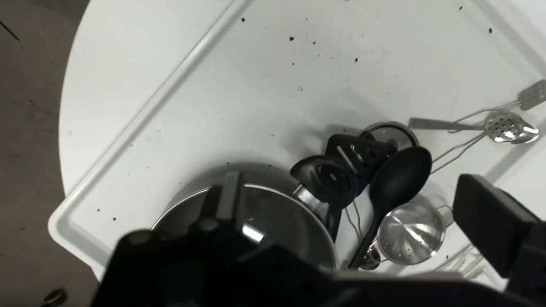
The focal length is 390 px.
Is the black spoon at 401,176 less than 30 inches from the camera? True or false?
=> true
For this image, determine the depth of pixel 136,3. Report lengths in inches.
=> 20.2 inches
How far back from the lens is the small metal bowl at 411,234, in inches?
=> 21.8 inches
I wonder if pixel 193,133 is further away from the camera than pixel 481,182. True or false?
=> true
Less than 20 inches between the lens and pixel 21,64? True or false?
=> false
